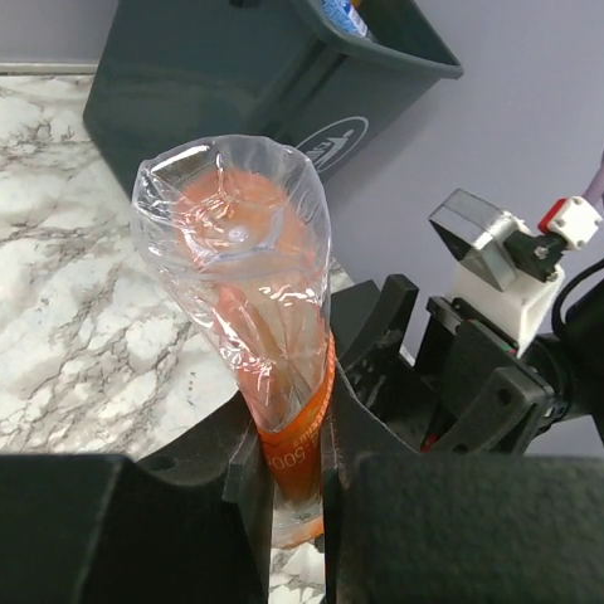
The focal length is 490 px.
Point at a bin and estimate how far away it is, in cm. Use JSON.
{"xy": [191, 69], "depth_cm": 48.5}
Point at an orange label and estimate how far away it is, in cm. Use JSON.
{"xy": [292, 447], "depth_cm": 10.6}
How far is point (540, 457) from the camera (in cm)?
3.4
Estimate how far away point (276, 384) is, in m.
0.108
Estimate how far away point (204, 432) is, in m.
0.090
